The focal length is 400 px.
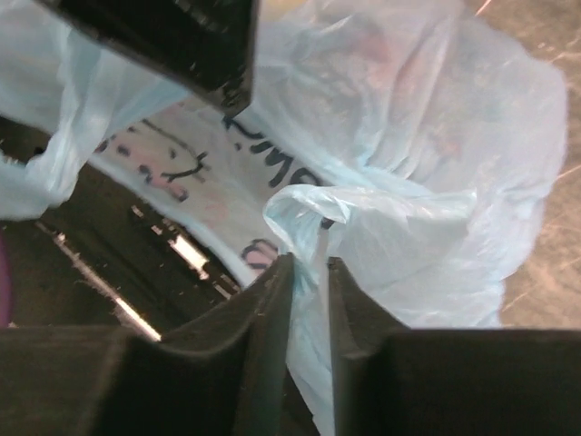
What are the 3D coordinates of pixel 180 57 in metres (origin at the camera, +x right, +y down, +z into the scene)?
(-0.038, -0.055, 0.139)

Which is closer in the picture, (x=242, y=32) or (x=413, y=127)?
(x=242, y=32)

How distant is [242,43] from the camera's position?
0.467 ft

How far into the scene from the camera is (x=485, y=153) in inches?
10.89

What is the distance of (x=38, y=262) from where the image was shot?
0.290 meters

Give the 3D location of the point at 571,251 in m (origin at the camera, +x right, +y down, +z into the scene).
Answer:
(0.255, 0.030, 0.335)

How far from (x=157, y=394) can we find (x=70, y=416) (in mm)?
10

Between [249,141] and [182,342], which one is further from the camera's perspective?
[249,141]

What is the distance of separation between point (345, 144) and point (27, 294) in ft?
0.791

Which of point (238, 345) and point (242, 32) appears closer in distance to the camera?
point (238, 345)

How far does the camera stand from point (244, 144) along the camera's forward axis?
27.9 centimetres

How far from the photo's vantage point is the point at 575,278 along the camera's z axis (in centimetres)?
33.0

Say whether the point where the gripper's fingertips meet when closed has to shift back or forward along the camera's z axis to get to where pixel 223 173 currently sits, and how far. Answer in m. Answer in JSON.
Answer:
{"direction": "forward", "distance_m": 0.136}

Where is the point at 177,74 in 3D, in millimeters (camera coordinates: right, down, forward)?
(-40, -51, 143)

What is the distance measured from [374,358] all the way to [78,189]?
1.035 feet

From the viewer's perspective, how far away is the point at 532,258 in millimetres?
330

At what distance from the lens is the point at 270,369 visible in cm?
9.0

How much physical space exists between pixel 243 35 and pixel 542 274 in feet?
1.065

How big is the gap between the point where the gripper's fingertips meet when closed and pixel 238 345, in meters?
0.082

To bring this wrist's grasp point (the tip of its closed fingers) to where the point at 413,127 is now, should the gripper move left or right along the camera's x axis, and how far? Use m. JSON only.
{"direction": "right", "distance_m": 0.081}

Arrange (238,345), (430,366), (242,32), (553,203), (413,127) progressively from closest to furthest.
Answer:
(430,366) → (238,345) → (242,32) → (413,127) → (553,203)

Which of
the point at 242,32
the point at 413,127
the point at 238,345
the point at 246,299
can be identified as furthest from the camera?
the point at 413,127

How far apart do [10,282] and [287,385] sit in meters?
0.205

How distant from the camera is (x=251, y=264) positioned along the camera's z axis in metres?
0.291

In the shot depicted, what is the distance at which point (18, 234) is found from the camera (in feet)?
0.960

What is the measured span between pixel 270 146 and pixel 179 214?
86mm

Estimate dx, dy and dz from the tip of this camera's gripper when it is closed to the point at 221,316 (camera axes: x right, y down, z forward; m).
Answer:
(-0.022, 0.004, -0.060)
